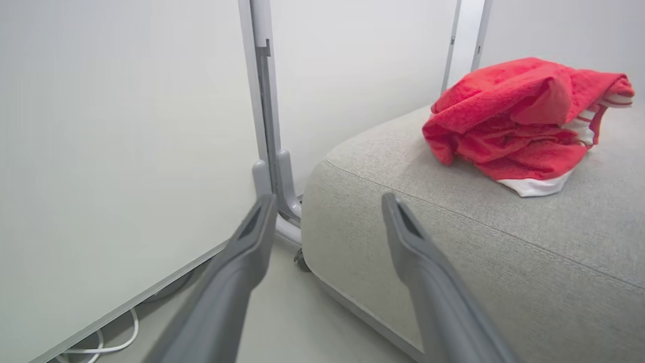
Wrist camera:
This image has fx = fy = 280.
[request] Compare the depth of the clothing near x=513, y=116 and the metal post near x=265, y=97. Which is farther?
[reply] The metal post
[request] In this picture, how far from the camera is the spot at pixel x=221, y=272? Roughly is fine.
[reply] 7 centimetres
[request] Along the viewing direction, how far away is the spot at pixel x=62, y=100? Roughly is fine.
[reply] 38 centimetres
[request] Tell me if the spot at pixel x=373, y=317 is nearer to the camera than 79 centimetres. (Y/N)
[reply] Y
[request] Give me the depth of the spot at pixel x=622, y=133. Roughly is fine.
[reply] 42 centimetres
